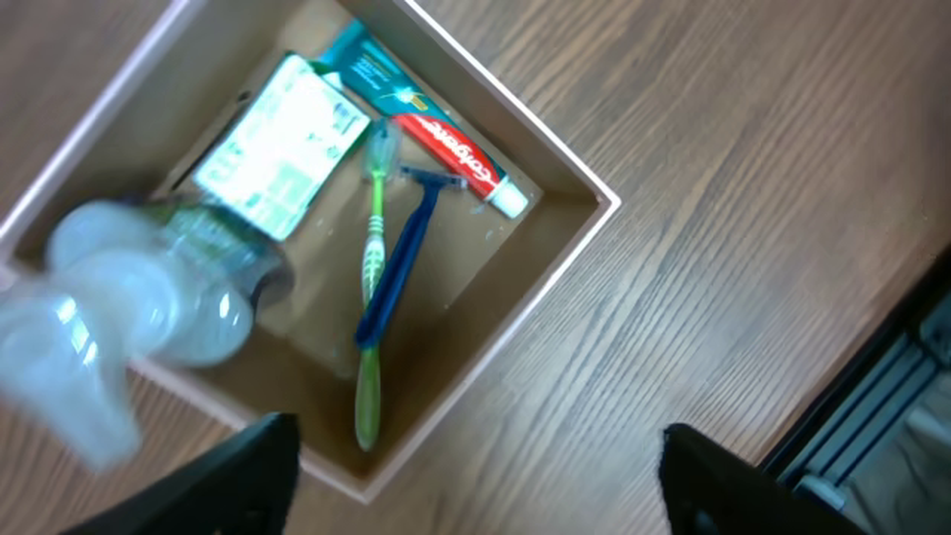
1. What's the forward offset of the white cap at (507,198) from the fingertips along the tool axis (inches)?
8.5 in.
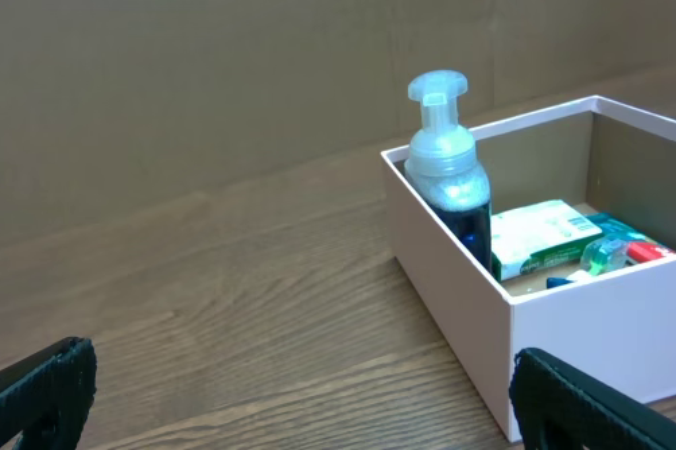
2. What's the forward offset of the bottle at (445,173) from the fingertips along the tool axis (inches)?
7.4 in.
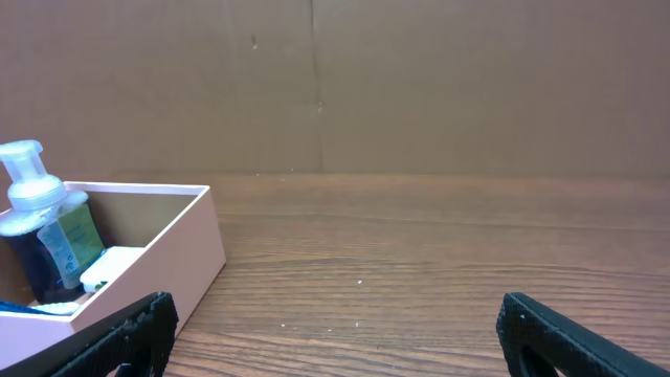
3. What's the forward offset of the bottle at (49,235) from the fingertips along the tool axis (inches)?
8.2 in.
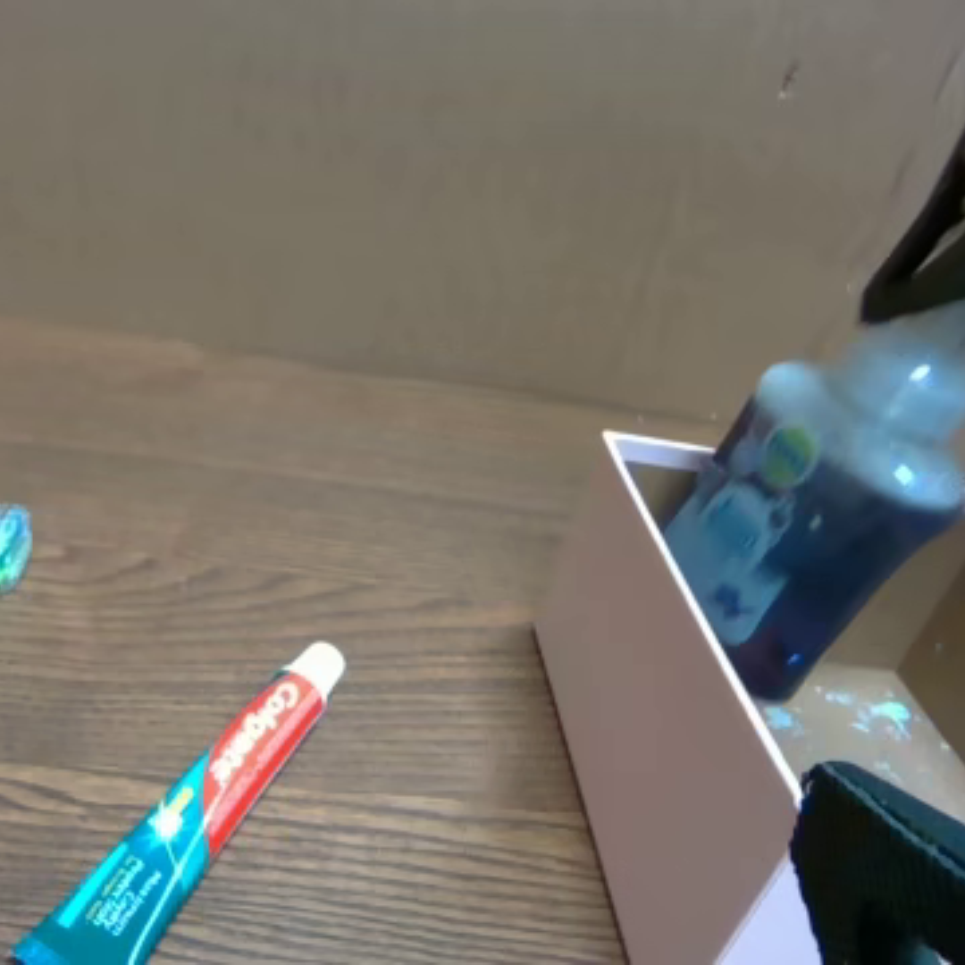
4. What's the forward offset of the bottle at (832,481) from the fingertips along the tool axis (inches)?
6.8 in.
